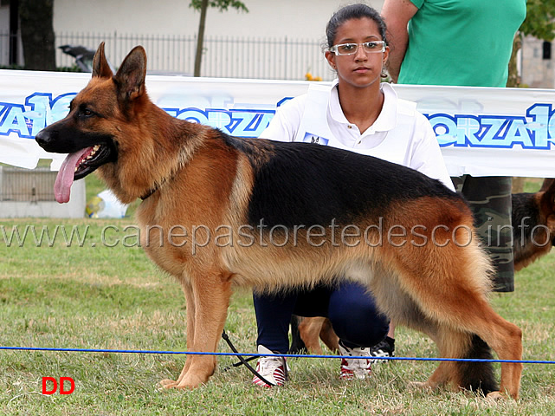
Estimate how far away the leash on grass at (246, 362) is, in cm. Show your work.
Edges: (222, 337), (286, 366)
Real size: about 37.3 cm
Apparent size = sqrt((286 - 222)^2 + (366 - 337)^2) = 70 px
Focal length: about 1360 px
Distance = focal length * real size / apparent size = 1360 * 37.3 / 70 = 724.7 cm
